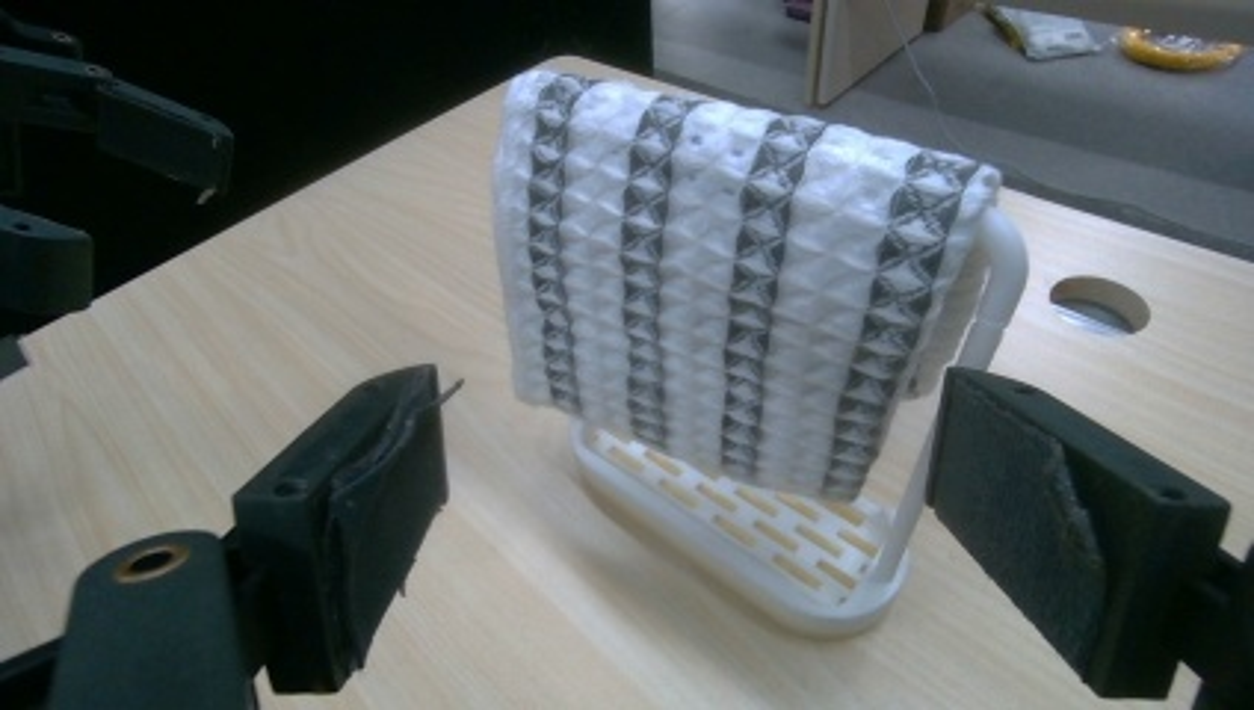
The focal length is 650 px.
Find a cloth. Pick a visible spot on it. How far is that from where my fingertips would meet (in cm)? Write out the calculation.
Where the fingertips would meet: at (676, 392), depth ≈ 11.2 cm
Cloth: at (734, 241), depth ≈ 16.6 cm
Forward = object depth - fingertip depth = 16.6 - 11.2 = 5.4 cm
Right of the fingertips ≈ 1.9 cm
Down from the fingertips ≈ -3.6 cm
Distance = sqrt(forward^2 + right^2 + down^2) = sqrt(5.4^2 + 1.9^2 + (-3.6)^2) = 6.8 cm
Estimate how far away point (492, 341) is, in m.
0.399
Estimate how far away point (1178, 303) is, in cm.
35.8
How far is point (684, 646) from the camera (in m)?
0.266
